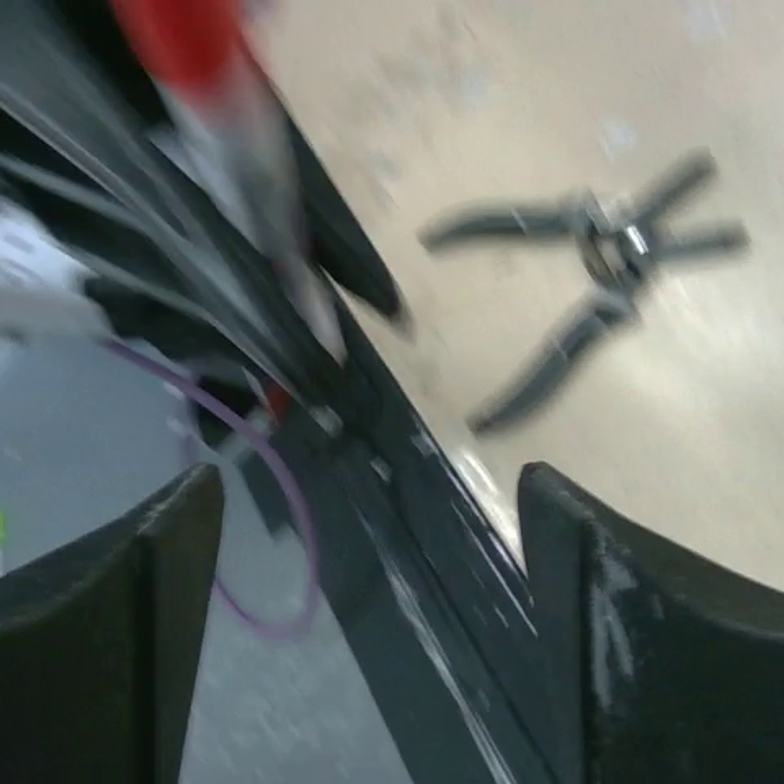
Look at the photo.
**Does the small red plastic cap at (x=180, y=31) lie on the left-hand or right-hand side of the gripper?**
Left.

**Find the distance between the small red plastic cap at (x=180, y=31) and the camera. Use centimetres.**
Approx. 6.9 cm.

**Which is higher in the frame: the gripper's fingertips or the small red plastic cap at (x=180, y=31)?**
The small red plastic cap at (x=180, y=31).

